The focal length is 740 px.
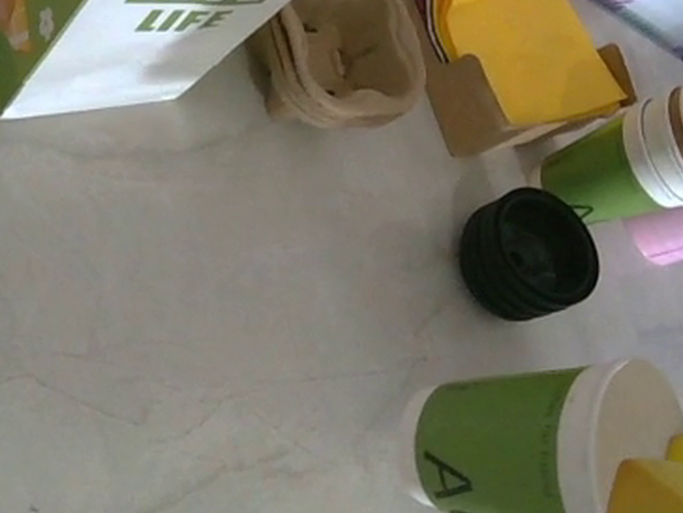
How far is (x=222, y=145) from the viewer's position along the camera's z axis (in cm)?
44.2

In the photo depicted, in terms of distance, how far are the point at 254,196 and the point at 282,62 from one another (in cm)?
8.2

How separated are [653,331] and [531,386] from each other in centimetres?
40.6

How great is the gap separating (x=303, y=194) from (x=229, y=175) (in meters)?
0.054

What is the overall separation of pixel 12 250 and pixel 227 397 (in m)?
0.137

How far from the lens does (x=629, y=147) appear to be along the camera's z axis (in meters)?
0.556

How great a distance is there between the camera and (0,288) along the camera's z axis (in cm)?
33.8

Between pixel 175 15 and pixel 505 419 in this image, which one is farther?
pixel 505 419

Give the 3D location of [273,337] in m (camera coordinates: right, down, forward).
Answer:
(-0.040, 0.047, 0.430)

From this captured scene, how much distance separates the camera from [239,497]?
391 mm

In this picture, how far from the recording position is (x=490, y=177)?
60.5 centimetres

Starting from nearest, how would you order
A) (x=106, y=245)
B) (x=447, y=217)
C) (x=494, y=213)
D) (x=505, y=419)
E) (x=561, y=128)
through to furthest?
(x=505, y=419)
(x=106, y=245)
(x=494, y=213)
(x=447, y=217)
(x=561, y=128)

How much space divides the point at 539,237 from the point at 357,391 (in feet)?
0.622

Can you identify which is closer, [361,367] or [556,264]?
[361,367]

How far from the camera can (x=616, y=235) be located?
0.705m

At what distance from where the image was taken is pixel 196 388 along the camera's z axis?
391 millimetres

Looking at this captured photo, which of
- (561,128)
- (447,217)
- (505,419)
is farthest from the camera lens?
(561,128)

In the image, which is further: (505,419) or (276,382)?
(276,382)

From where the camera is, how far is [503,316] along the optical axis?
21.11 inches

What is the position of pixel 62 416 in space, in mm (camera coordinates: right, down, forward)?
(-132, 75, 342)

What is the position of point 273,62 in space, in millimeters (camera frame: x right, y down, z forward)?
(-41, -114, 428)

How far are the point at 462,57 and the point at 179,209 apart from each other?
25.7 centimetres

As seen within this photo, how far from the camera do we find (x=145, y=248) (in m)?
0.391
